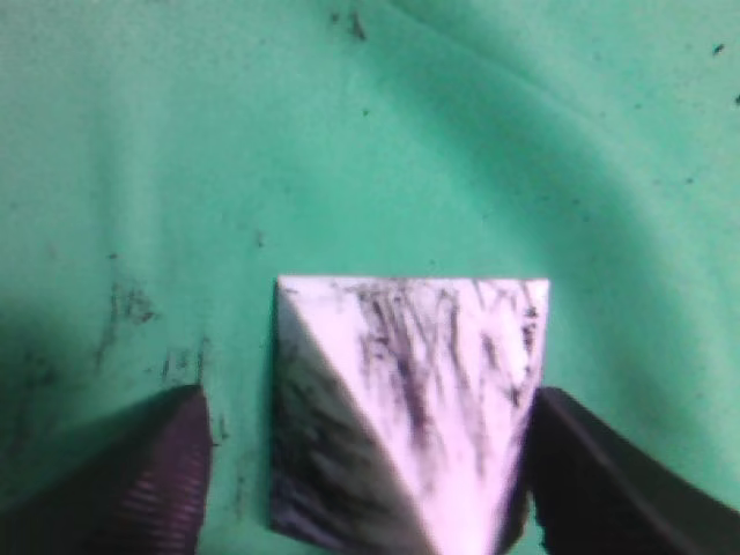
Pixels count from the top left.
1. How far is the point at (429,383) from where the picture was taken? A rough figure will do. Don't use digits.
One hundred four millimetres
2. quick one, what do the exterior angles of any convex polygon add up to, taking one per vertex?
They always add up to 360 degrees.
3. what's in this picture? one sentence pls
A pale, angular object with dark smudges sits between two dark, blurry gripper fingers, against a green surface with dark specks.
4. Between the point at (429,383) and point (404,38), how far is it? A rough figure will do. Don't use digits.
Sixty-seven millimetres
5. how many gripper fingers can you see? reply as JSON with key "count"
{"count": 2}
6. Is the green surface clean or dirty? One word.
Dirty
